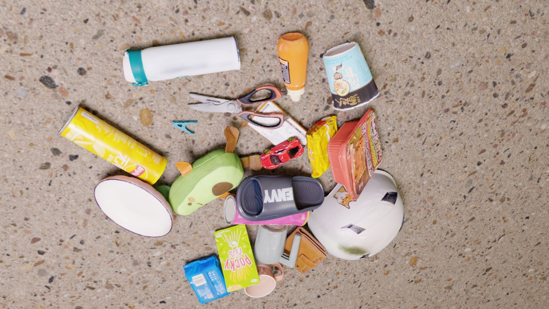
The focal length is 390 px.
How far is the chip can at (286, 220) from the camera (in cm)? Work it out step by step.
Opposite edges: (223, 207), (304, 225)
Physical size across the view ≈ 20.6 cm
Size in the image = √((304 − 223)² + (225 − 207)²) = 83 px
Depth = focal length × physical size ÷ size in the image = 390 × 20.6 ÷ 83 = 96.8 cm
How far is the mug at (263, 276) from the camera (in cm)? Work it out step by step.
Opposite edges: (274, 263), (256, 297)
Physical size across the view ≈ 10.6 cm
Size in the image = √((274 − 256)² + (297 − 263)²) = 38 px
Depth = focal length × physical size ÷ size in the image = 390 × 10.6 ÷ 38 = 108.8 cm
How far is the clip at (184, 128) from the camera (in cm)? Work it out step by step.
Opposite edges: (173, 126), (194, 131)
Physical size across the view ≈ 4.7 cm
Size in the image = √((194 − 173)² + (131 − 126)²) = 22 px
Depth = focal length × physical size ÷ size in the image = 390 × 4.7 ÷ 22 = 83.3 cm
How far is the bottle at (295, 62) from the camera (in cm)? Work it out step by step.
Opposite edges: (292, 32), (292, 101)
Physical size across the view ≈ 14.7 cm
Size in the image = 101 − 32 = 69 px
Depth = focal length × physical size ÷ size in the image = 390 × 14.7 ÷ 69 = 83.1 cm
